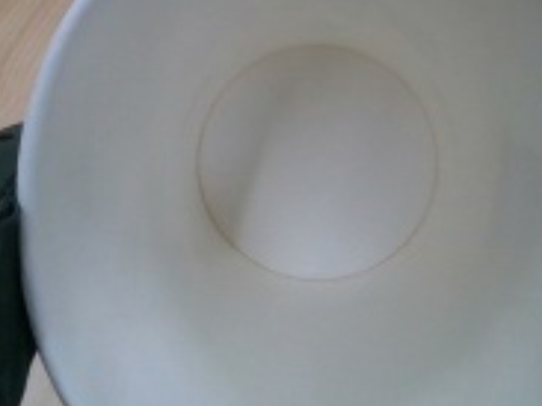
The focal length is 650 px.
Operator: Which has the lower depth value, the spot at (531,360) or the spot at (460,173)?
Options: the spot at (460,173) | the spot at (531,360)
Robot: the spot at (531,360)
Operator: So is the spot at (522,108) further from the camera than 5 centimetres, would you say?
Options: No | Yes
Robot: Yes
Operator: What is the distance between the camera and the spot at (374,211)?
Options: 22.2 centimetres | 7.5 centimetres | 12.9 centimetres
Robot: 12.9 centimetres
